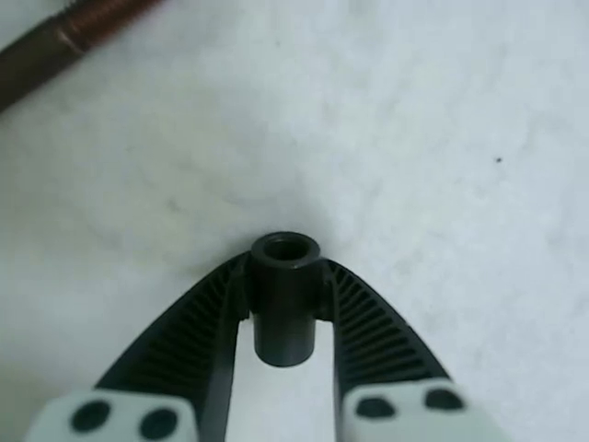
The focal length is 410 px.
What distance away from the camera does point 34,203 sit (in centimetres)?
11.8

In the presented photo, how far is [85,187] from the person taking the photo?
4.64 inches

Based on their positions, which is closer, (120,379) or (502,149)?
(120,379)

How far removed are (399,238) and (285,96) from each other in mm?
55

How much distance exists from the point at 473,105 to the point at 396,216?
0.038m

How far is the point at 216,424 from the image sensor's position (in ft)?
0.286

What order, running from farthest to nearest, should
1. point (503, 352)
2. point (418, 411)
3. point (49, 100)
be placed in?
point (503, 352) → point (49, 100) → point (418, 411)

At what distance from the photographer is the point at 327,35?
0.111 meters

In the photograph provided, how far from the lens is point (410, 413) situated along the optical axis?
0.239 feet

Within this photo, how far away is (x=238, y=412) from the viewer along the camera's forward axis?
157 millimetres

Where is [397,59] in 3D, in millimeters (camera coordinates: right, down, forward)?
(25, -44, 114)

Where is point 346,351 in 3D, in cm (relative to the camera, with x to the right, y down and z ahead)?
(0.9, 2.8, 9.1)

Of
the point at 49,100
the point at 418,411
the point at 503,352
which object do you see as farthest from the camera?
the point at 503,352

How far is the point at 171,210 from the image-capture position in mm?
122

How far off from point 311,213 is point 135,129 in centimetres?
5.5

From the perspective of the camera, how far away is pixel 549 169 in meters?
0.125

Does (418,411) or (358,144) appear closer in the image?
(418,411)

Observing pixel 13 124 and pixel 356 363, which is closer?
pixel 356 363

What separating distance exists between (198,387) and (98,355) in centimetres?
7.2

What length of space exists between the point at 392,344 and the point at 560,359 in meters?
0.092

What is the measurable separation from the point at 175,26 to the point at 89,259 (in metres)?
0.071

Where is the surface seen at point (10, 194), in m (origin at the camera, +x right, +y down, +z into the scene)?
(-0.083, -0.007, 0.117)

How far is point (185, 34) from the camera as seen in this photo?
0.108 meters
